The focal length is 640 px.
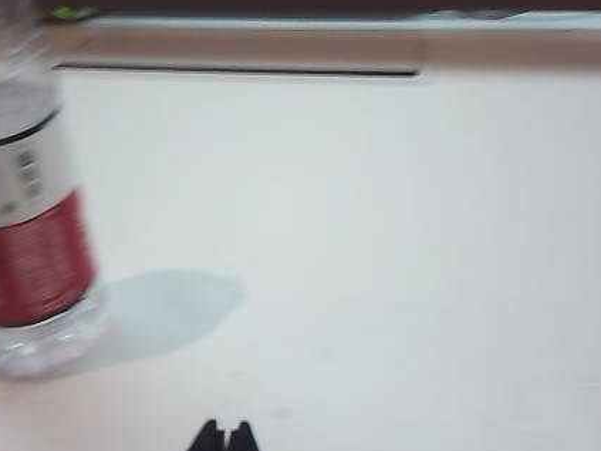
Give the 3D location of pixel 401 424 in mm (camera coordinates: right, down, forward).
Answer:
(45, 88, 291)

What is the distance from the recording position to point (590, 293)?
35.6cm

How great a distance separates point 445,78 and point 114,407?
1.430 ft

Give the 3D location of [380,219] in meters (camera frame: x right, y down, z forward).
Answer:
(0.052, -0.004, 0.421)

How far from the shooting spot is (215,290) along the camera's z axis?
1.211 ft

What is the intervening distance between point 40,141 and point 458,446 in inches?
8.50

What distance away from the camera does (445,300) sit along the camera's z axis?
35.6 cm

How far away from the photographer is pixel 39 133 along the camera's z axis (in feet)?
0.85

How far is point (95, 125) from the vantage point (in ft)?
1.83

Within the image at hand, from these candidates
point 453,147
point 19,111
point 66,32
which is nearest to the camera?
point 19,111

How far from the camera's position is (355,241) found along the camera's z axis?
403 mm

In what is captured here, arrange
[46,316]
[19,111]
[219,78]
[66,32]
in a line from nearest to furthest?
[19,111], [46,316], [219,78], [66,32]

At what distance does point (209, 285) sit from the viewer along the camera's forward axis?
374 millimetres

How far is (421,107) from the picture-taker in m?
0.56

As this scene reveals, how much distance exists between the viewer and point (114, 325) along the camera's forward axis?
0.35 metres

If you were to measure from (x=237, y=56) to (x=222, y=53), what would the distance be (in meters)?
0.02

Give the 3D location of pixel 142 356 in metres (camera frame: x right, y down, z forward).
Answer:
(-0.080, 0.066, 0.331)

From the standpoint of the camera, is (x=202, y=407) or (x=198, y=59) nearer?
(x=202, y=407)

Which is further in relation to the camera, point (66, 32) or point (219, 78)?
point (66, 32)

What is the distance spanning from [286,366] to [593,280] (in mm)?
179

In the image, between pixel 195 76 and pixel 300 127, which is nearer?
pixel 300 127

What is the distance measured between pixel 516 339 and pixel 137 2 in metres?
0.63

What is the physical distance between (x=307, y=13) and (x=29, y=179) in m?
0.55
